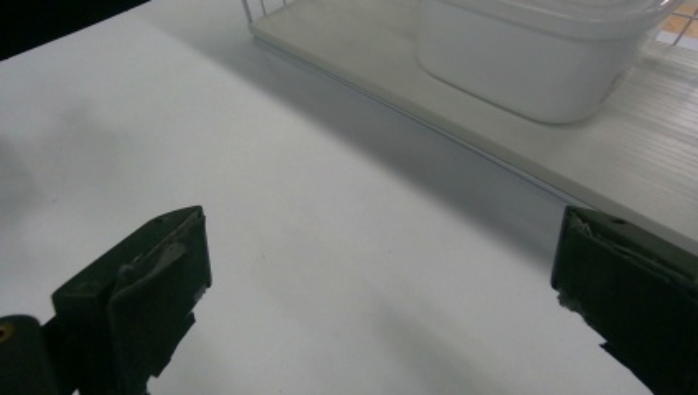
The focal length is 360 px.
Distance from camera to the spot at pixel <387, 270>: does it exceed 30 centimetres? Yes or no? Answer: No.
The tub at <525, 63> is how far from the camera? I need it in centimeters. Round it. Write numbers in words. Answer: Eighteen centimetres.
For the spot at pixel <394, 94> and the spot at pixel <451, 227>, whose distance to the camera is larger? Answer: The spot at pixel <394, 94>.
